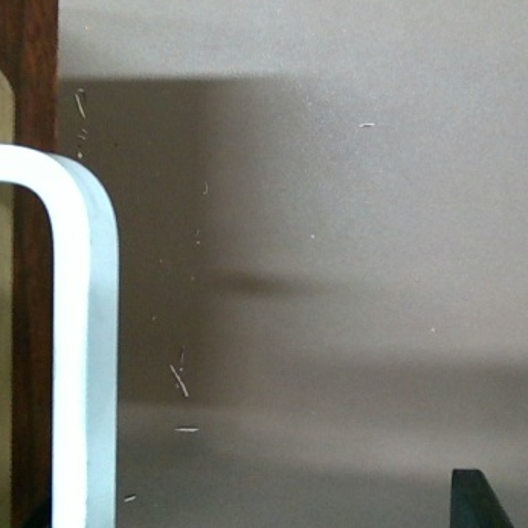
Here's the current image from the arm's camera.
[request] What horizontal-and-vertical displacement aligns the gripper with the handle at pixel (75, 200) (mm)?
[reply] left by 34 mm and up by 78 mm
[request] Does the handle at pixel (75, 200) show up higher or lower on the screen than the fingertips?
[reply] higher
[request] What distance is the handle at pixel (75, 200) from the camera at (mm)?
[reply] approx. 109 mm
